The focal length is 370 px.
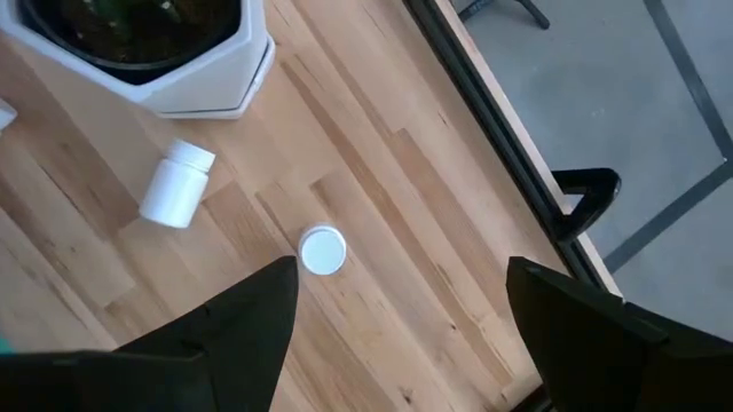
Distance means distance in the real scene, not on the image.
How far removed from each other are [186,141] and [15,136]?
0.135 metres

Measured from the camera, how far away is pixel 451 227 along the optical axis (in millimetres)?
392

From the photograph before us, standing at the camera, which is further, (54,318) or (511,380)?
(511,380)

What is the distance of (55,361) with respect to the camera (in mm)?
35

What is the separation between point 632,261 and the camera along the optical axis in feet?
4.687

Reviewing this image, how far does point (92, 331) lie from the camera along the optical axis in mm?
330

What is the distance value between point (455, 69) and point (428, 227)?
162 mm

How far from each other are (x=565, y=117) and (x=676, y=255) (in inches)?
29.20

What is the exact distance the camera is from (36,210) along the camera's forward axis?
0.317m

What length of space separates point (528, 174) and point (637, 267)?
4.520 feet

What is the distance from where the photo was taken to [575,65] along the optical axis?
1362mm

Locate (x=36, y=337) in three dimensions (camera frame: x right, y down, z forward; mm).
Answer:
(-295, 114, 321)

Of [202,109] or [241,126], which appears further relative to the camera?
[241,126]

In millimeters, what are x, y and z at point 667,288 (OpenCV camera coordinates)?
(1176, 330, 1466)

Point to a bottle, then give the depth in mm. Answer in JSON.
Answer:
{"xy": [323, 248], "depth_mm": 296}

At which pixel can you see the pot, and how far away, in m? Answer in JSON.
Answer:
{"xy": [218, 79], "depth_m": 0.255}

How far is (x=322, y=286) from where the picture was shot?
0.369m

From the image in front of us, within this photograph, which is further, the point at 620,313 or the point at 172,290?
the point at 172,290

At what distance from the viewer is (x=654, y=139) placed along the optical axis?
1.442 m
